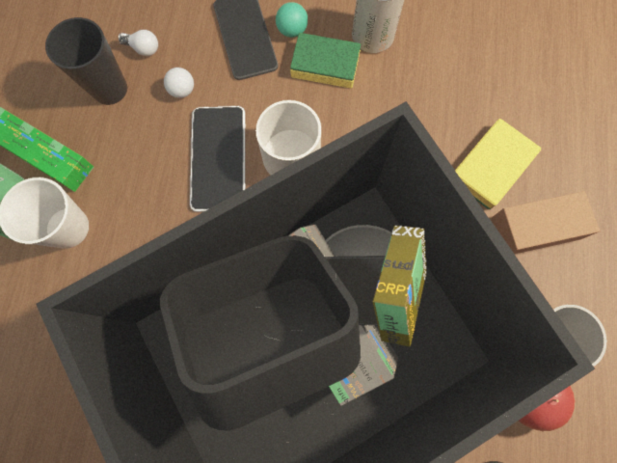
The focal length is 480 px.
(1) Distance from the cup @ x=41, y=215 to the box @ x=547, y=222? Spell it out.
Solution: Sixty-eight centimetres
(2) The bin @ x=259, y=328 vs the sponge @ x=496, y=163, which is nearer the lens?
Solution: The bin
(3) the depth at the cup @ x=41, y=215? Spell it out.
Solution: Sixty-six centimetres
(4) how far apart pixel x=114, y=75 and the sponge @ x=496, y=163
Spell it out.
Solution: Fifty-five centimetres
